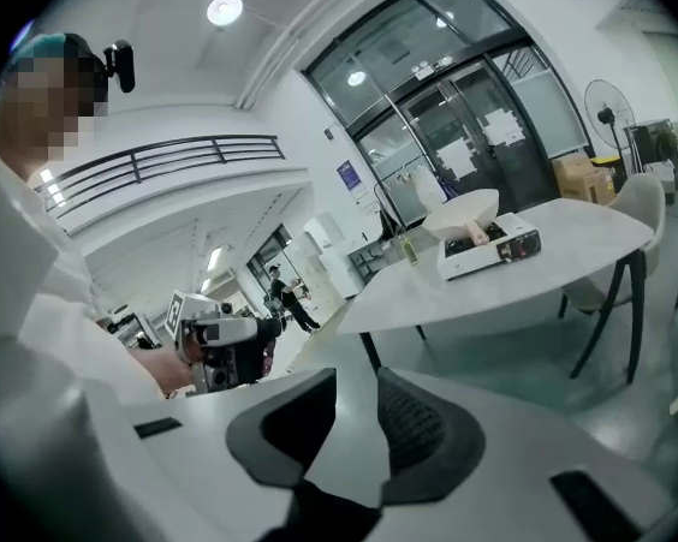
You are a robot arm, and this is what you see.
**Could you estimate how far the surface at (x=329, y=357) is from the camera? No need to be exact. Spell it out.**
seven feet

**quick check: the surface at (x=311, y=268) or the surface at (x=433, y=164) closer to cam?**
the surface at (x=433, y=164)

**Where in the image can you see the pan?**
(x=461, y=210)

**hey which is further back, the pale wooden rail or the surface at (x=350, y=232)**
not in frame

